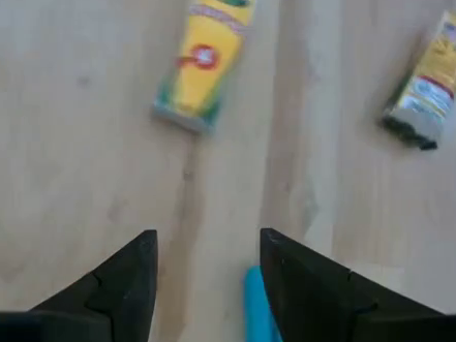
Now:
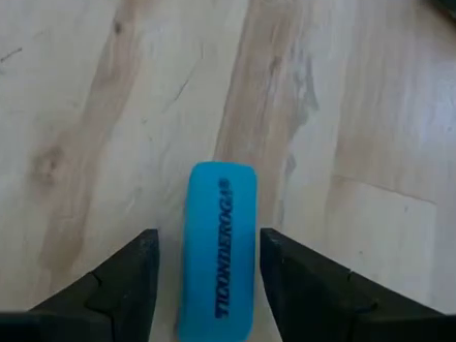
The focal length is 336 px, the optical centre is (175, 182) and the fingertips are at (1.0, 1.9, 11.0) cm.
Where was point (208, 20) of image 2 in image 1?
[241, 161]
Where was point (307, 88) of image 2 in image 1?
[311, 198]
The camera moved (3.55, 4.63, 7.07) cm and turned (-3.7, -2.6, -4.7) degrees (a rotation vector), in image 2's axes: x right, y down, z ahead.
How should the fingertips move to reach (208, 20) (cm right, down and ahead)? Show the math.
In image 1: (241, 161)
Lens distortion: small
With the camera's turn undone = (241, 161) rotated by (3.7, 2.6, 4.7) degrees = (260, 145)
Shift in y = 145 - 20 = 125 px
Pixels from centre = 145 - 182 = -37 px
Depth = (focal length * move down - pixels from centre * move ahead) / shift = (336 * 4.63 - (-37) * 7.07) / 125 = (1555.68 - (-261.59)) / 125 = 1817.27 / 125 = 14.5 cm
Right of the camera = (x - centre x) * depth / focal length = (208 - 175) * 14.5 / 336 = 1.4 cm
Down from the camera = (y - centre y) * depth / focal length = (20 - 182) * 14.5 / 336 = -7.0 cm
Offset = (right, down, depth) - fingertips = (1.4, -7.0, 14.5) - (1.0, 1.9, 11.0) = (0.4, -8.9, 3.5) cm
Would closing now pinch that exact spot? no
